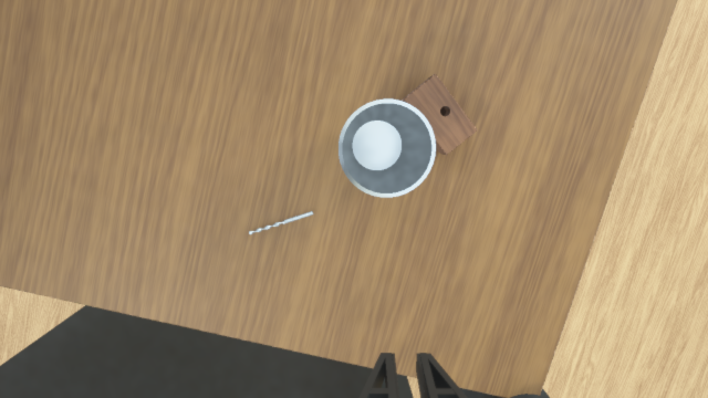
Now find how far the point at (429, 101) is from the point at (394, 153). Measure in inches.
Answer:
2
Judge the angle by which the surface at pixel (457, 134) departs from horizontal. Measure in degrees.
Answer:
0
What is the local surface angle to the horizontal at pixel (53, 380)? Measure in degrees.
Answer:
90
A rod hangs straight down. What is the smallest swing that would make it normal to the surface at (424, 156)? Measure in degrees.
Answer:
81
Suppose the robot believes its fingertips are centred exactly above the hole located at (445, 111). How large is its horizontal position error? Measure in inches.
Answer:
4
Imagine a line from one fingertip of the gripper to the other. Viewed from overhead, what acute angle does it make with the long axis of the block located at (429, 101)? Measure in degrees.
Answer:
51
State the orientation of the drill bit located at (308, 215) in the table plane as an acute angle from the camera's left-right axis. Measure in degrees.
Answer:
18
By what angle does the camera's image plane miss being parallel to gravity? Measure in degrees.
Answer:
81
